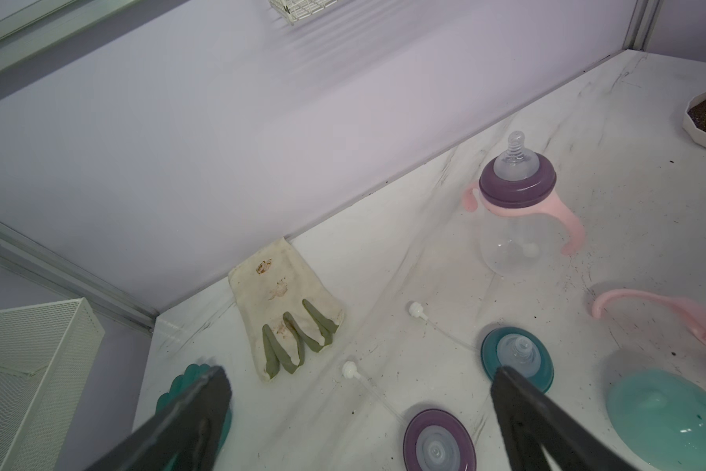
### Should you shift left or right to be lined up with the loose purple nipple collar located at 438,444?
right

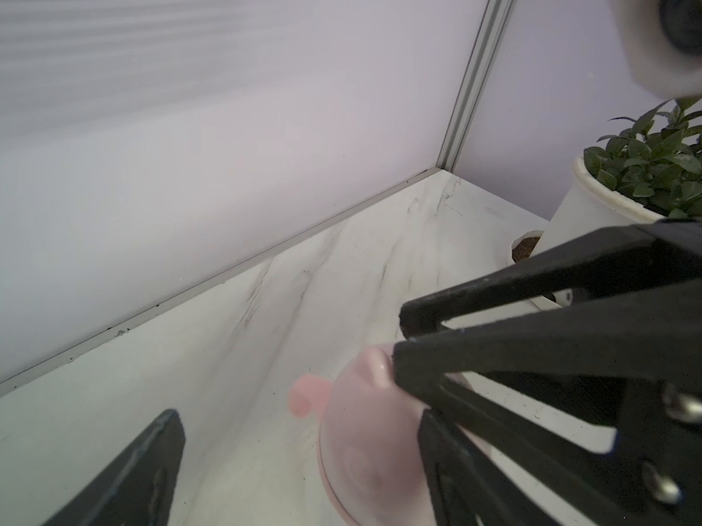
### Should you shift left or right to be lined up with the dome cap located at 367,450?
right

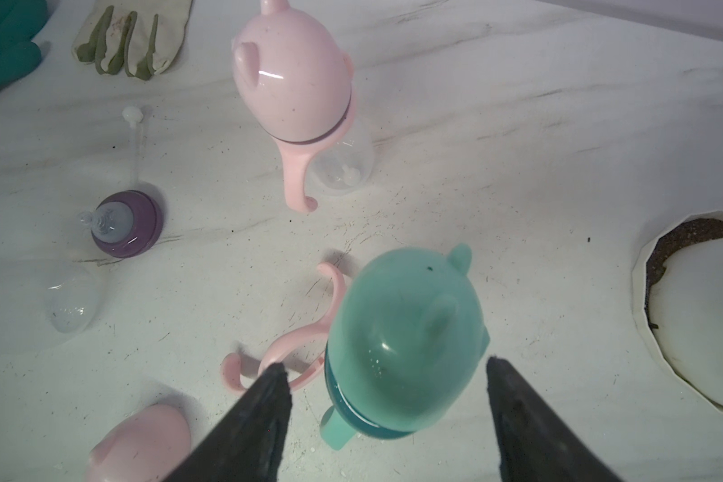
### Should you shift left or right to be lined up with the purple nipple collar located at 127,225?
left

